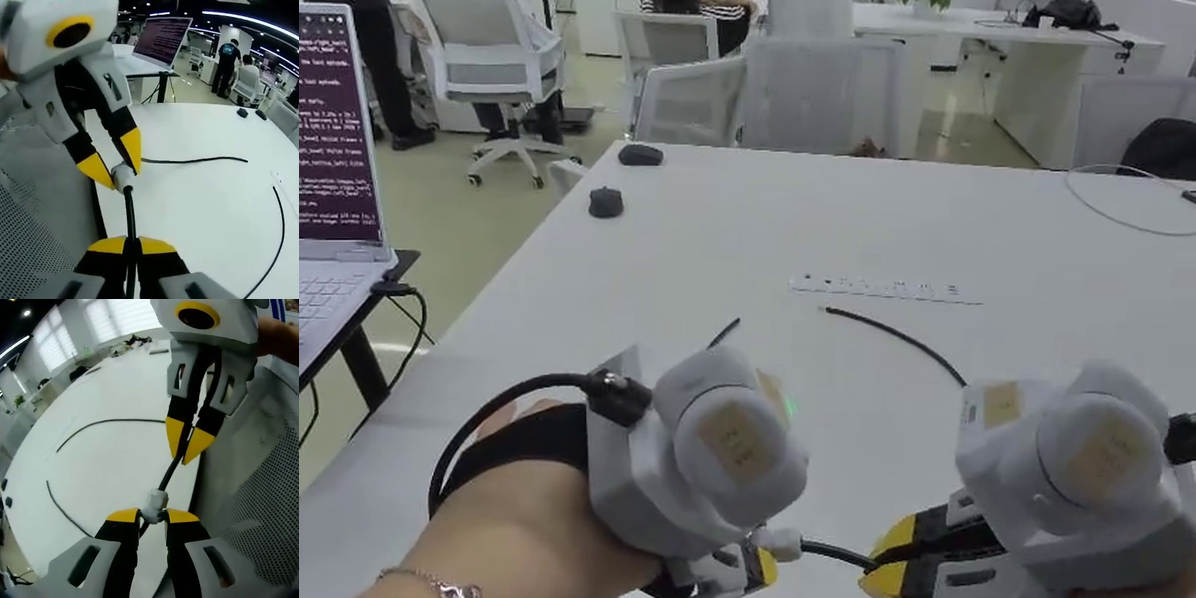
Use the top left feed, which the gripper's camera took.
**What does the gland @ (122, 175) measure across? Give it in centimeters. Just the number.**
2.0

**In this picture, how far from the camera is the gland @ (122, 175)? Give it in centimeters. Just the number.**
14.0

